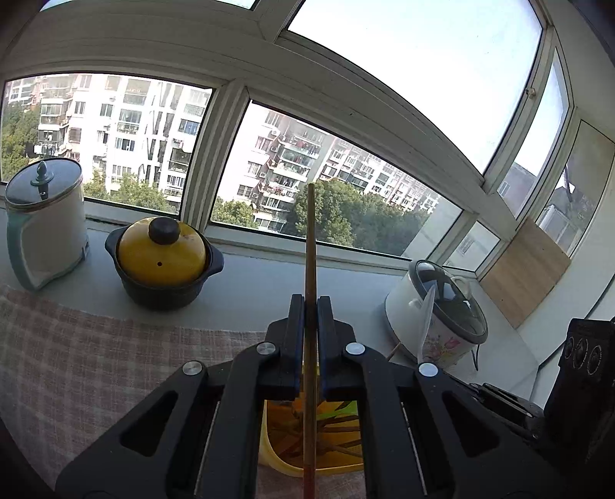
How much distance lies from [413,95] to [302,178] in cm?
35.2

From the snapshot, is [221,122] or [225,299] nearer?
[221,122]

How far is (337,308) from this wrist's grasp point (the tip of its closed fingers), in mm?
406

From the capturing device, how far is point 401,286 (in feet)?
1.666

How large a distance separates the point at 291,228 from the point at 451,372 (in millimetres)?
582

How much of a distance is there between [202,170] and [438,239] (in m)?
0.874

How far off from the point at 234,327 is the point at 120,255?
0.216 meters

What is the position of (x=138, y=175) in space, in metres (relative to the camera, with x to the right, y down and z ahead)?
(-0.351, -0.139, 0.381)

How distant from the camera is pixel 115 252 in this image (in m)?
0.261

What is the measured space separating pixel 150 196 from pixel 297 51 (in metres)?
0.413

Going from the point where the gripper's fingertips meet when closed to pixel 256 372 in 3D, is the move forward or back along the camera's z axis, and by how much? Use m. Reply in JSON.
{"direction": "back", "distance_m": 0.064}

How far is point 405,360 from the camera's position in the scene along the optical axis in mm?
451

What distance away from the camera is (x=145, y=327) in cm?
27.3

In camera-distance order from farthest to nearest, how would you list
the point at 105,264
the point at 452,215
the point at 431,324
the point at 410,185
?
the point at 452,215 > the point at 410,185 > the point at 431,324 > the point at 105,264

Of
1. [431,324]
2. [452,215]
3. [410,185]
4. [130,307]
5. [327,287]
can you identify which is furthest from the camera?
[452,215]

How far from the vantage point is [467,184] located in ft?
2.004

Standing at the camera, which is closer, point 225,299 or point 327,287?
point 225,299

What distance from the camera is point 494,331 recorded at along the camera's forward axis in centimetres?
79.3

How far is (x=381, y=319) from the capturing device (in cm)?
55.0

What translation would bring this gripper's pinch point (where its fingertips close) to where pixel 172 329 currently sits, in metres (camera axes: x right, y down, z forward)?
(-0.204, 0.096, 0.166)

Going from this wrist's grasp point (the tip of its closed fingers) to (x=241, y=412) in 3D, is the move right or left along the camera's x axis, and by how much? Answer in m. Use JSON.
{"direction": "left", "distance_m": 0.018}

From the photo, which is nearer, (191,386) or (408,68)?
(191,386)

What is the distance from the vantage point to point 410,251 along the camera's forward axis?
2.783 ft

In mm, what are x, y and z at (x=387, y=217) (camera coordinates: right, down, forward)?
(238, -77, 685)

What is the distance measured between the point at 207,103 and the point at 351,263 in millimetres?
562

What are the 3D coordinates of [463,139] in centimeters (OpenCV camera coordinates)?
(49.4, -33.0, 58.6)

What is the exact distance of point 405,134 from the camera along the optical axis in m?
0.437
